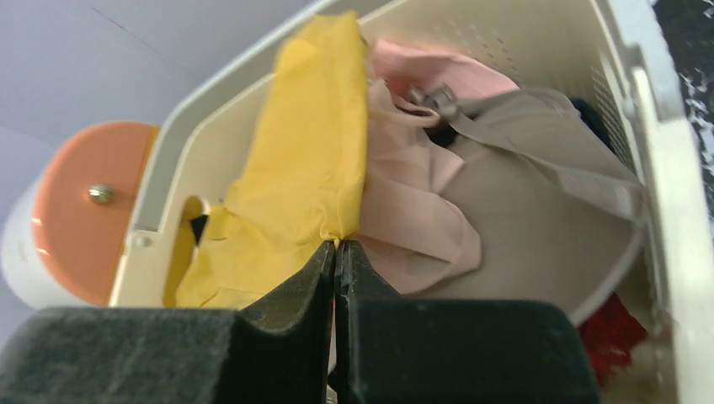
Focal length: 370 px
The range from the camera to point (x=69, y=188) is 36.1 centimetres.
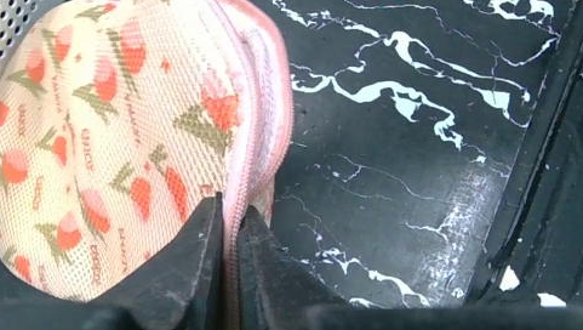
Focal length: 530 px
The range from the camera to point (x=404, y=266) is 34.4 centimetres.
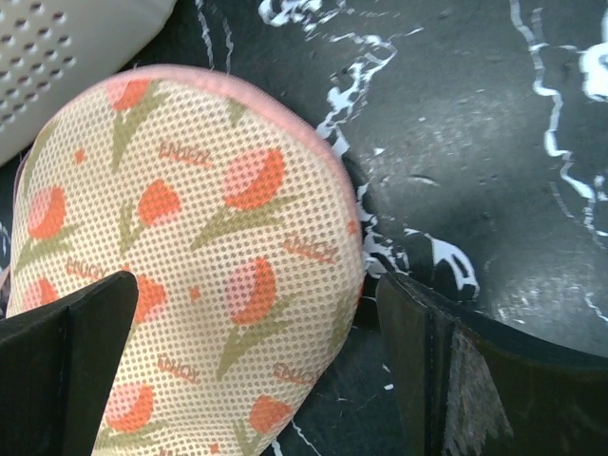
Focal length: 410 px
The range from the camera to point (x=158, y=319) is 18.0 centimetres.
